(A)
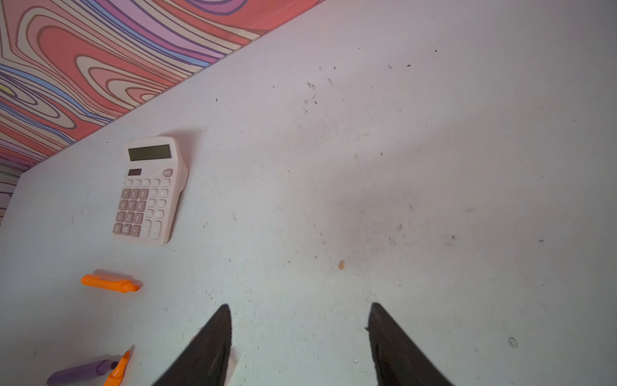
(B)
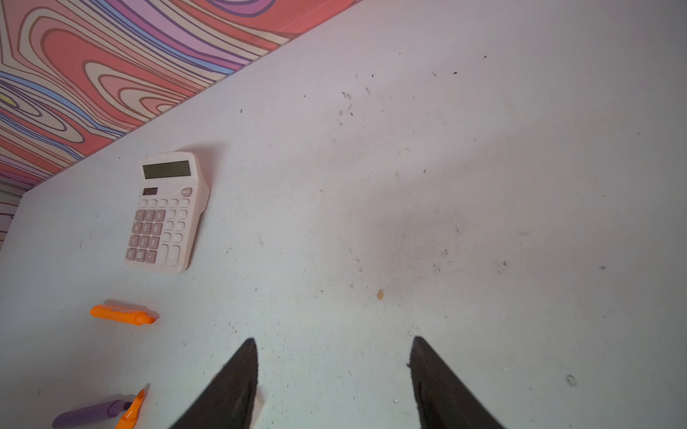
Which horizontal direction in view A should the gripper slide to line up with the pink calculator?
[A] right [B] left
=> B
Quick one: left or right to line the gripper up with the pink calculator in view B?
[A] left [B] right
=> A
